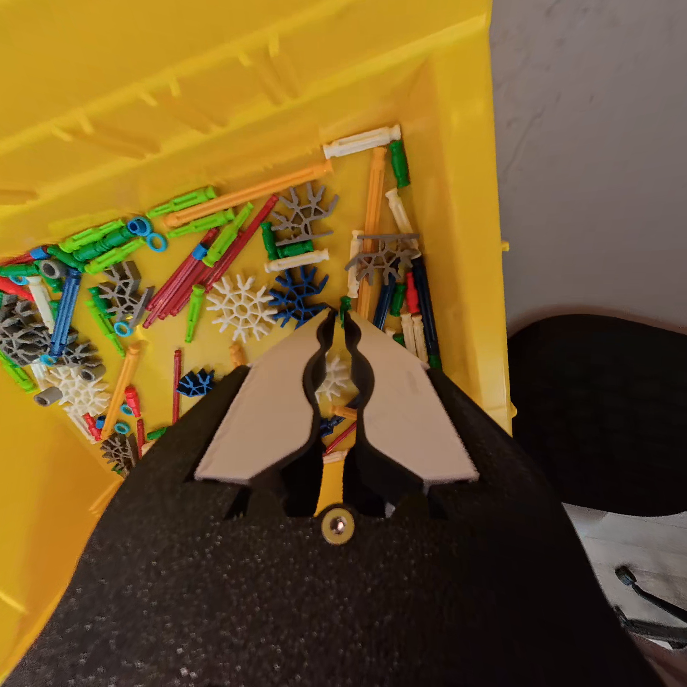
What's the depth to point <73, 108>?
The depth is 0.061 m.
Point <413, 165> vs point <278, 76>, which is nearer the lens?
Looks like point <278, 76>.
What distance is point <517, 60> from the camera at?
I'd estimate 0.117 m.
